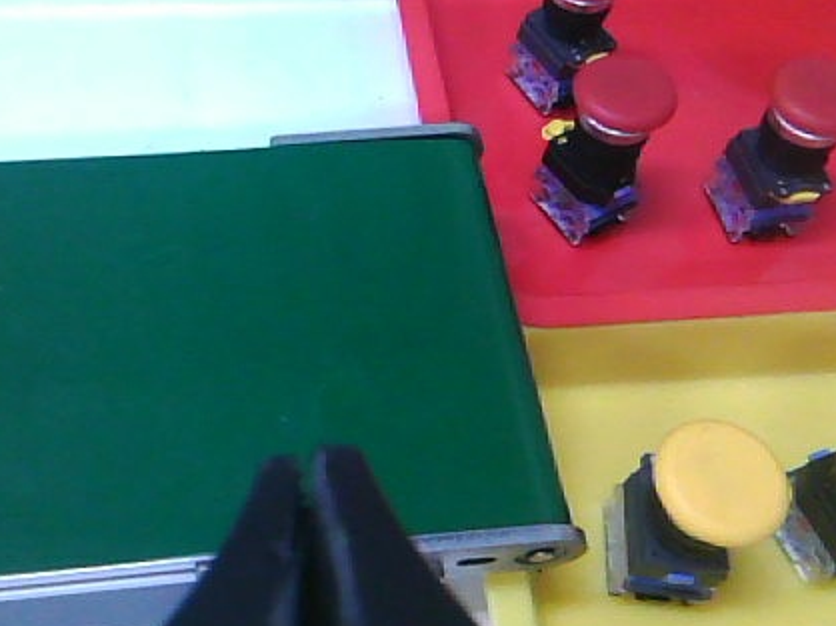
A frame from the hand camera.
Prompt: Move the yellow-capped button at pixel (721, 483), not the camera: which way, horizontally, gets it centred in the image?
Response: Left.

Prompt: Is the width of the yellow-capped button larger than 2 cm? (yes/no)
Response: Yes.

